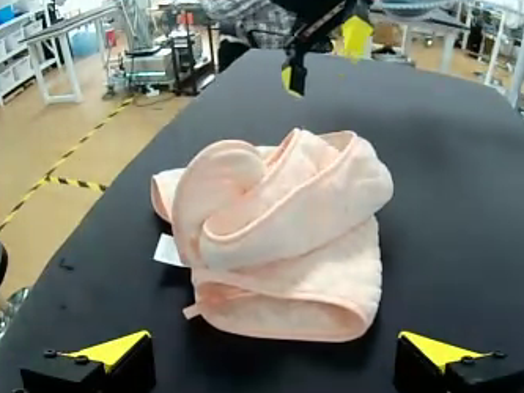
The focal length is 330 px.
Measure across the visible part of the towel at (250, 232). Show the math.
Physical span: about 16.9 cm
Edges: (171, 228), (377, 239)
Apparent span = sqrt((377 - 171)^2 + (239 - 228)^2) = 206 px
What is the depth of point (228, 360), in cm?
24.7
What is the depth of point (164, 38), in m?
2.481
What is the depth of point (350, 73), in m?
0.687
